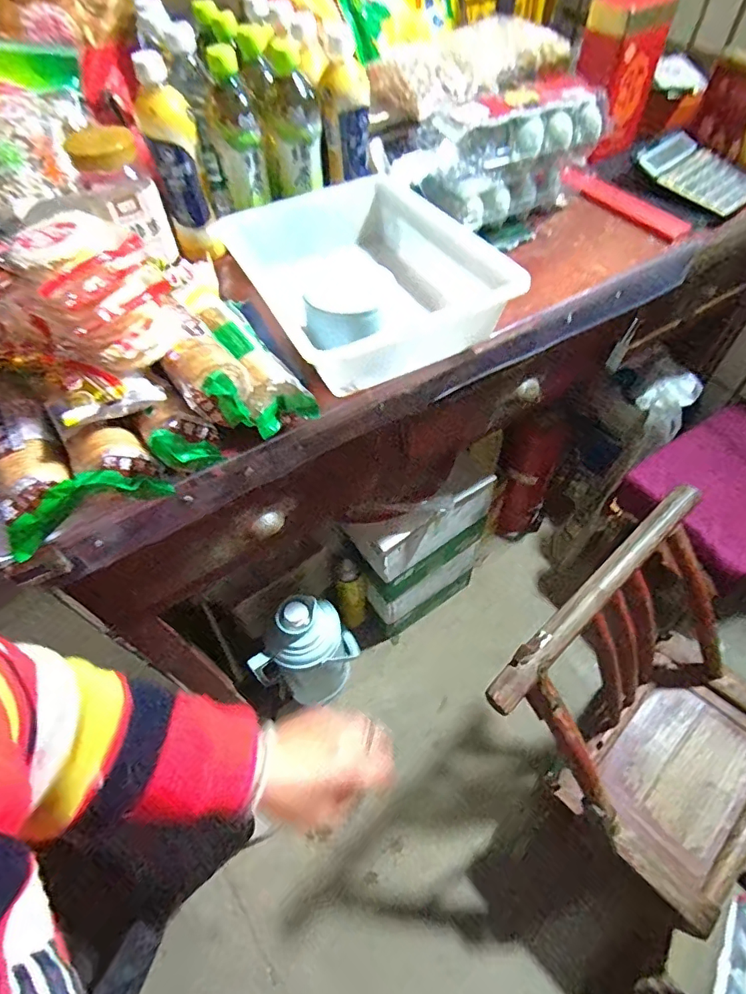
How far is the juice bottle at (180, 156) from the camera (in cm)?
63.9
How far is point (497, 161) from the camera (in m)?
0.662
